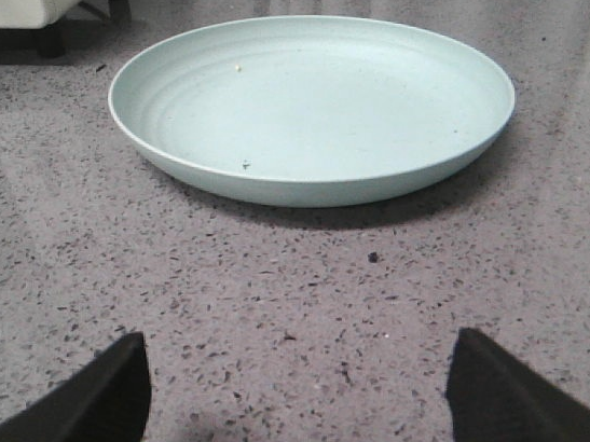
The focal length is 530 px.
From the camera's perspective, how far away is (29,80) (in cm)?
34.7

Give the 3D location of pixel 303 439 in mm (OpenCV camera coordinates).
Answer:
(2, 60, 145)

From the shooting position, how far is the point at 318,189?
0.201 meters

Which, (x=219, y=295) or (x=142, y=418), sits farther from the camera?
(x=219, y=295)

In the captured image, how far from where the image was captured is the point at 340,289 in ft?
0.623

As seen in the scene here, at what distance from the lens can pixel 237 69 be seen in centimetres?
34.1

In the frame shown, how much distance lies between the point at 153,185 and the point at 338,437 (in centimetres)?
14.8

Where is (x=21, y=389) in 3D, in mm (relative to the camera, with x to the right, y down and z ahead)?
(-81, 50, 160)

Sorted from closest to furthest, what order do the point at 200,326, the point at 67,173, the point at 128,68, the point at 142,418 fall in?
1. the point at 142,418
2. the point at 200,326
3. the point at 67,173
4. the point at 128,68

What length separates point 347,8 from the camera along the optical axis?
475 mm

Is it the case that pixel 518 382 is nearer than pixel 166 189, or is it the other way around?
pixel 518 382

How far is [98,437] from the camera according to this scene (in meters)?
0.089

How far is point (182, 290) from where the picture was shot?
0.191 meters

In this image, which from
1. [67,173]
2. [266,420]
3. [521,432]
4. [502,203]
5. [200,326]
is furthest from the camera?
[67,173]

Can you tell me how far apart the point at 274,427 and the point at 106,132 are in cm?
20.1

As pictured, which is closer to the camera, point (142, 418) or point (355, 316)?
point (142, 418)

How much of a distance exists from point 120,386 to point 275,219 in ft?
0.437

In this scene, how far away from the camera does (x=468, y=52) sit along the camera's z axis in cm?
30.3

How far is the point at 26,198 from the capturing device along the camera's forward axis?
23.9 centimetres

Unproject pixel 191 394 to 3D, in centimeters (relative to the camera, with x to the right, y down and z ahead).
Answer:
(-3.1, 5.1, 15.7)

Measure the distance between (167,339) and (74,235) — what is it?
0.239 feet

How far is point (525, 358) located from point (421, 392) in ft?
0.122

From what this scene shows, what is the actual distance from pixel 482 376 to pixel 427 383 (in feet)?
0.206
